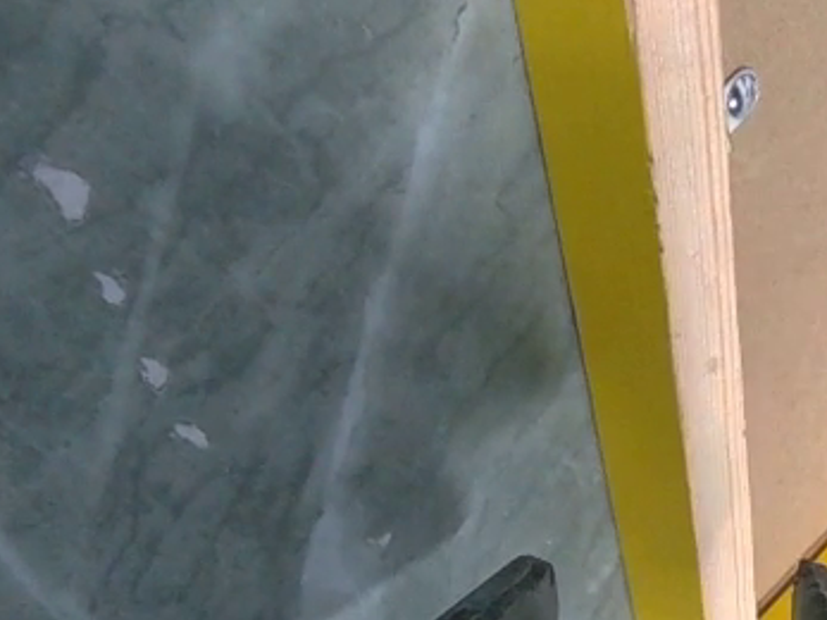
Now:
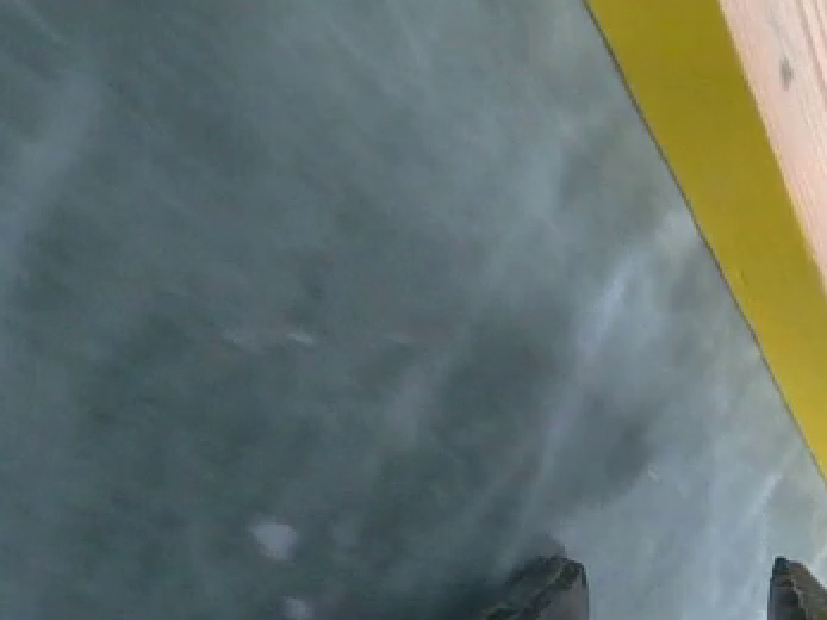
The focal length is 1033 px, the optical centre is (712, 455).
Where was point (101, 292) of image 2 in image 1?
out of view
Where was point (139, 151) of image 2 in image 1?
out of view
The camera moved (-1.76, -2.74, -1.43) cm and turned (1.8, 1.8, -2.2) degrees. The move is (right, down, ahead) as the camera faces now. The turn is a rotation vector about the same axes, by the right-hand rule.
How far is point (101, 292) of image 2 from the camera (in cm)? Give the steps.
Same point in image 1: out of view, so can't triangulate
Depth by eye: about 8.2 cm
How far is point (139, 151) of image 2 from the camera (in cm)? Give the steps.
Same point in image 1: out of view, so can't triangulate
Depth by eye: about 7.9 cm
